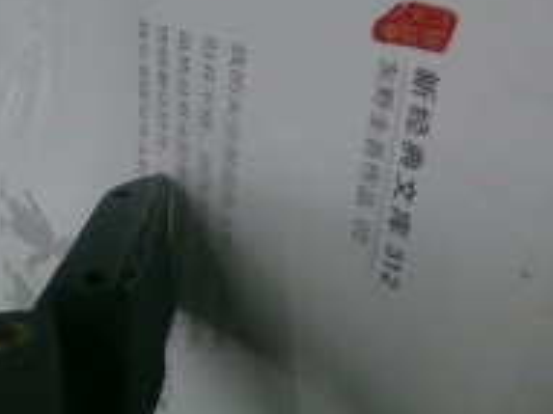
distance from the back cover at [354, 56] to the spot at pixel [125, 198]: 0.041 m.
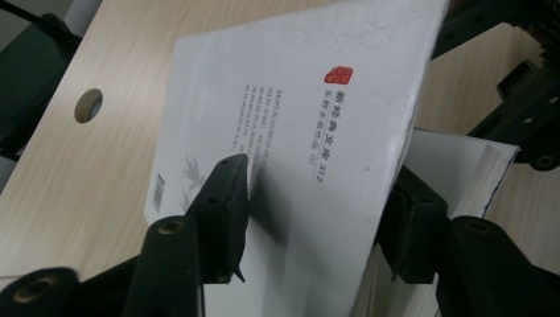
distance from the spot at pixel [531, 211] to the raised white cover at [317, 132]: 0.181 m.
